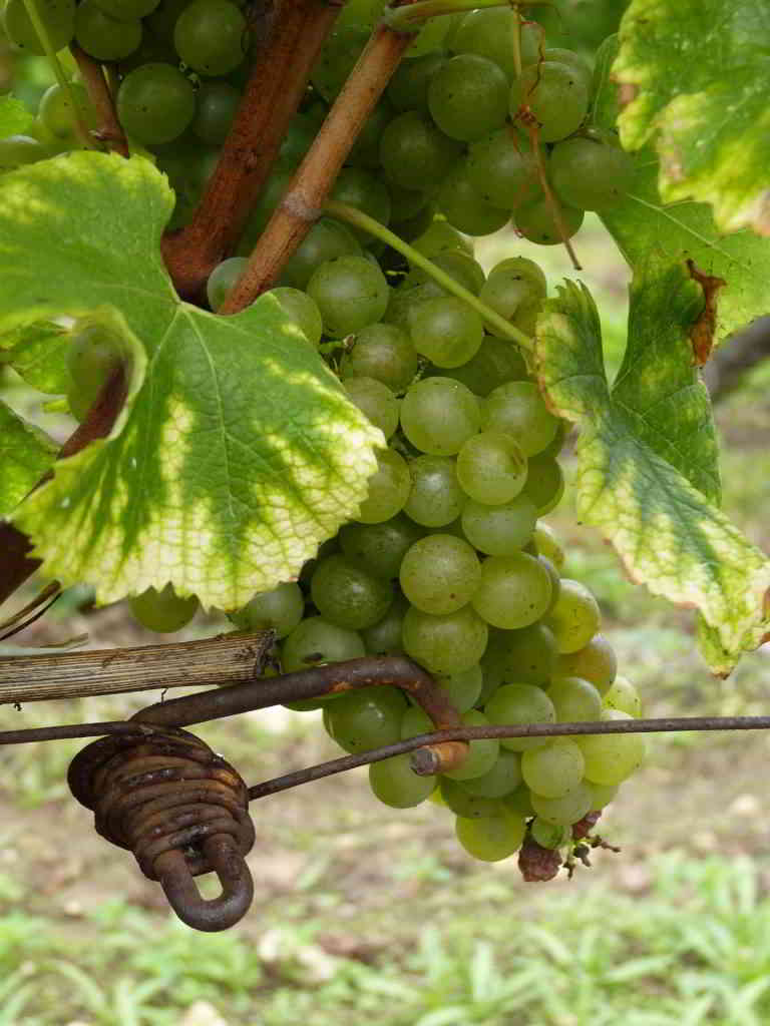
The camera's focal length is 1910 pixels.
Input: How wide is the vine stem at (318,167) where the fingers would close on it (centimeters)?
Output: 0.6 cm
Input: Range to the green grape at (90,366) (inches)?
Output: 12.6 in
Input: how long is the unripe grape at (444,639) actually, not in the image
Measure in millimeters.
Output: 15 mm
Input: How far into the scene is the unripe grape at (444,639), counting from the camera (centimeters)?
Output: 34.2 cm
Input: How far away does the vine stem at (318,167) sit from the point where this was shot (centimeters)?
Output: 32.0 cm
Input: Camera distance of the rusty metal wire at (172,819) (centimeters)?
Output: 32.0 cm
